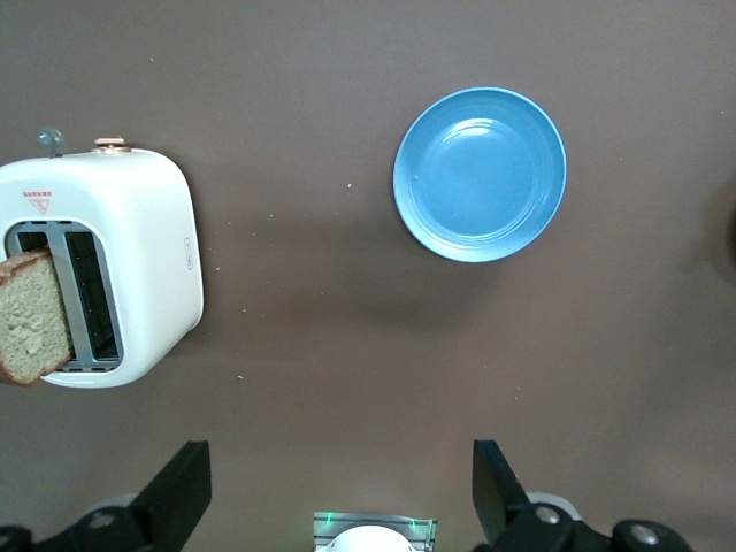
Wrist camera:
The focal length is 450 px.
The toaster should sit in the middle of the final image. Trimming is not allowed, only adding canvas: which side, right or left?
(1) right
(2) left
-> (2) left
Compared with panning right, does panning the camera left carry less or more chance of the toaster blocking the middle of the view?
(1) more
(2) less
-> (1) more
